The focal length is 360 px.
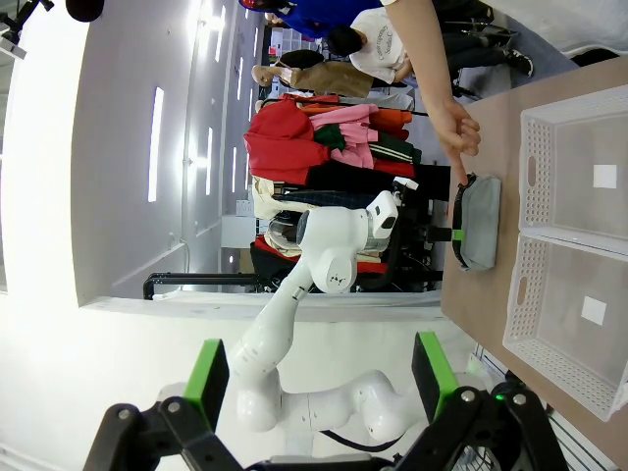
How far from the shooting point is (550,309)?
535 millimetres

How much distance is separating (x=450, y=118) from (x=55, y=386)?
2623 mm

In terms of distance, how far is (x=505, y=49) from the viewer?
162.7 centimetres

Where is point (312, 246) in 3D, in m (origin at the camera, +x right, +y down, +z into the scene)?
(-0.004, 0.011, 0.669)

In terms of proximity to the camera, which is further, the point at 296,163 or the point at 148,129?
the point at 148,129

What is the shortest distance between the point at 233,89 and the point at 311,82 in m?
3.108

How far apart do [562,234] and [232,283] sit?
187.3 centimetres

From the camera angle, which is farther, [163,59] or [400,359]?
[163,59]

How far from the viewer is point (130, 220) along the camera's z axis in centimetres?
251.3

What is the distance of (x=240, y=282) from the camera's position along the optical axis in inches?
82.41

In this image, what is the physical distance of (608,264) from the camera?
15.80 inches

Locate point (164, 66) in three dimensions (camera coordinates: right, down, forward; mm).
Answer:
(-1375, -1601, 2795)

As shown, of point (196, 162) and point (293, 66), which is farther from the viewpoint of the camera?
point (196, 162)

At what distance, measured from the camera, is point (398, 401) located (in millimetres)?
834

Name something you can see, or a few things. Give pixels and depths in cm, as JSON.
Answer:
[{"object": "pouch", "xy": [480, 220], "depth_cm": 73.8}, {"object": "baskets", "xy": [578, 118], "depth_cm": 44.3}]

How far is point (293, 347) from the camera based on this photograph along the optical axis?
1903mm

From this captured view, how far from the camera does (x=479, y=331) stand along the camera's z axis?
2.574 feet

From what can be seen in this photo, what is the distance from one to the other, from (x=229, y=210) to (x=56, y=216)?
167.29 inches
